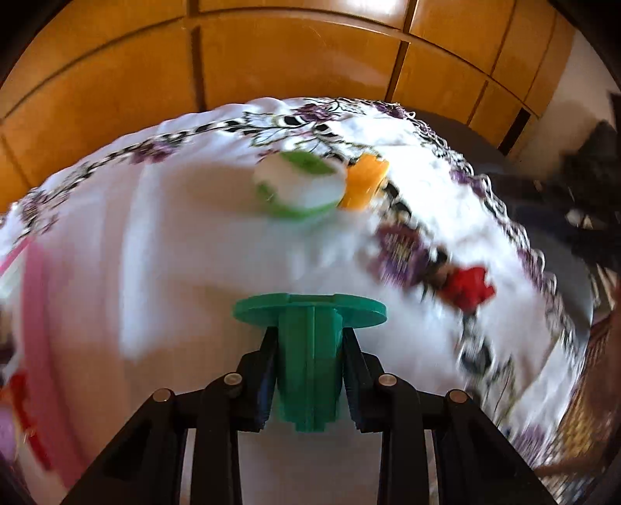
[request] What distance is the spot at pixel (x=370, y=150) from the camera at in mm? Format: JSON
[reply] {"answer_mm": 237}
[request] What depth does the camera see the spot at pixel (x=206, y=286) at in mm? Format: JSON
[reply] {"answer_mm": 138}
[request] Which lies at a shorter distance from the camera: the spot at pixel (x=439, y=415) or the spot at pixel (x=124, y=356)? Format: JSON
[reply] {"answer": "spot at pixel (x=439, y=415)"}
[request] Please tell me the depth of the green flanged peg located at (x=309, y=350) as seen from the camera. Use mm. Format: JSON
[reply] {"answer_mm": 89}
